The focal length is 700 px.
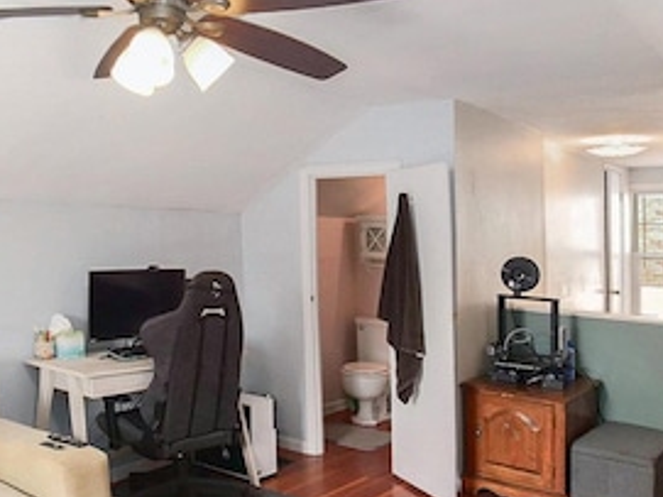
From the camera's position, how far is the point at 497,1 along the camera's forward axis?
2.60 m

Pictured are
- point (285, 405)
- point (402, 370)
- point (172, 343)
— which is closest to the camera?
point (172, 343)

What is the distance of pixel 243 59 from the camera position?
11.3 ft

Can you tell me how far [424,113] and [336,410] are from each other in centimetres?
267

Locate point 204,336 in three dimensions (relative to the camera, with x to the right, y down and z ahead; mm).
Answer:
(-634, 441, 3348)

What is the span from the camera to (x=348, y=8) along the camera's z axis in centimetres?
272

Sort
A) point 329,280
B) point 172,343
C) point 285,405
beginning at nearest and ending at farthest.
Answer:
point 172,343 < point 285,405 < point 329,280

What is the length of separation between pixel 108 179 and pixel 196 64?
1.84 m

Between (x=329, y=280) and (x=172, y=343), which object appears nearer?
(x=172, y=343)

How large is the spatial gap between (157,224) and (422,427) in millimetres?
2071

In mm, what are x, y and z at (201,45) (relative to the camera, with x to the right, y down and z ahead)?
(-414, -618, 2227)

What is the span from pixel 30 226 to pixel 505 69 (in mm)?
2594

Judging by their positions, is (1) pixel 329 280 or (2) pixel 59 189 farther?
(1) pixel 329 280

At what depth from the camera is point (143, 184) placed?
4105 millimetres

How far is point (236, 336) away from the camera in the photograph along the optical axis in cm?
348

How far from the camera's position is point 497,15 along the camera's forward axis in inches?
108

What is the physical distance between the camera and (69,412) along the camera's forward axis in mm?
3801

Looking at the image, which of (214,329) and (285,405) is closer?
(214,329)

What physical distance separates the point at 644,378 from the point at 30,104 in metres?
3.49

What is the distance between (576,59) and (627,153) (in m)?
2.92

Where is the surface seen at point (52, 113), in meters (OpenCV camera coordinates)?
(-1.31, -0.61, 3.23)

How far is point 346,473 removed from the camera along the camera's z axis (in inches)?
168

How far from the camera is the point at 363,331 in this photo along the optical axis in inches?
232
